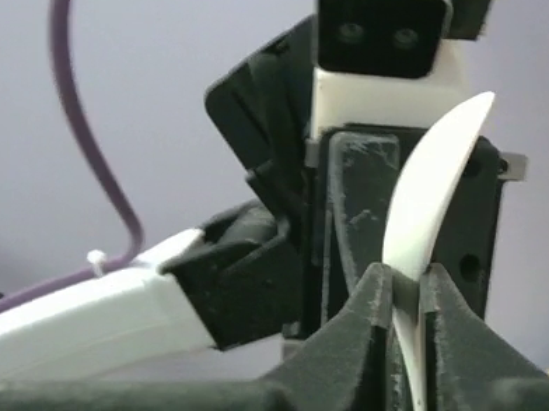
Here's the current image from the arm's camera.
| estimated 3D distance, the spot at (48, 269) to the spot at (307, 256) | 543 mm |
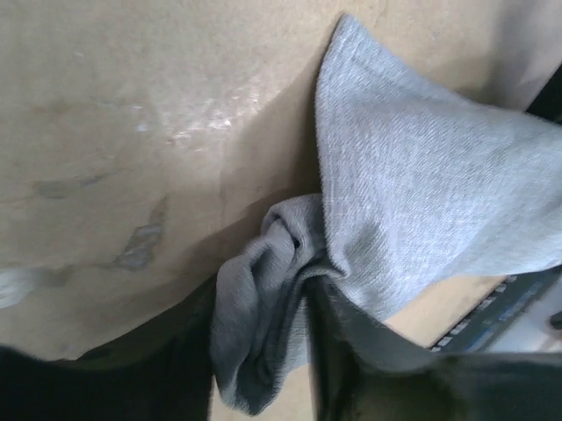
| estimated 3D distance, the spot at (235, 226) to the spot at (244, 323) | 38 mm |
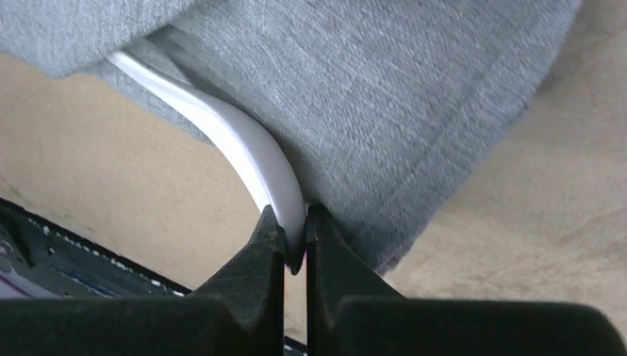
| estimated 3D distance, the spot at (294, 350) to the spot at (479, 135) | 65 mm |
